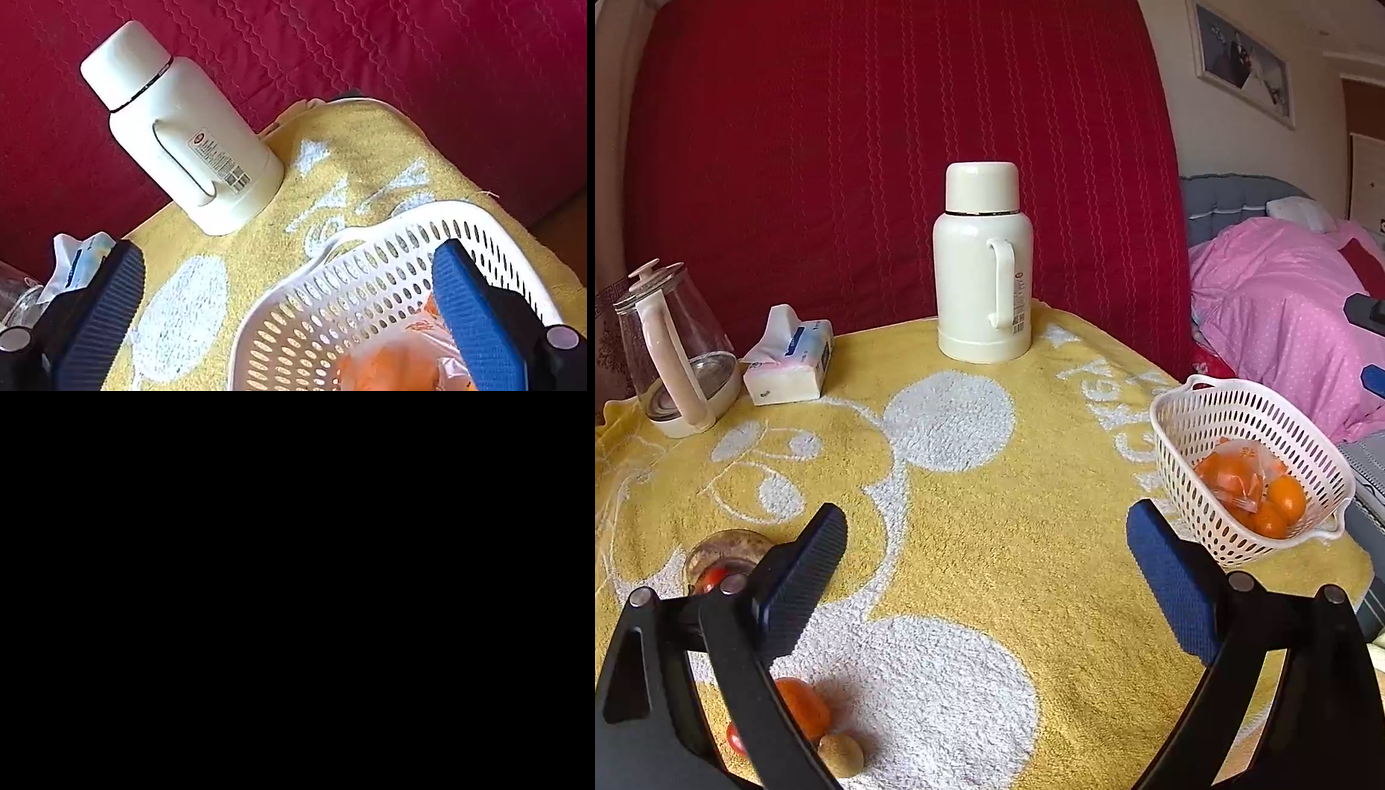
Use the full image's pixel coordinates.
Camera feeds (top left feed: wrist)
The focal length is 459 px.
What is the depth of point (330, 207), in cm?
42.1
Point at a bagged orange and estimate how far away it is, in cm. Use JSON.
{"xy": [390, 374], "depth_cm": 19.5}
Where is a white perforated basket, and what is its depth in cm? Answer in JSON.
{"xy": [290, 370], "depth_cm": 25.4}
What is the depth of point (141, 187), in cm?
106.2
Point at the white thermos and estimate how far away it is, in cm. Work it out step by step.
Location: (185, 132)
Endpoints: (139, 166), (220, 91)
Apparent size = sqrt((220 - 139)^2 + (166 - 91)^2) = 110 px
True size: about 11.8 cm
Distance = focal length * true size / apparent size = 459 * 11.8 / 110 = 49.2 cm
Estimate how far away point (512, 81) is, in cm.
94.8
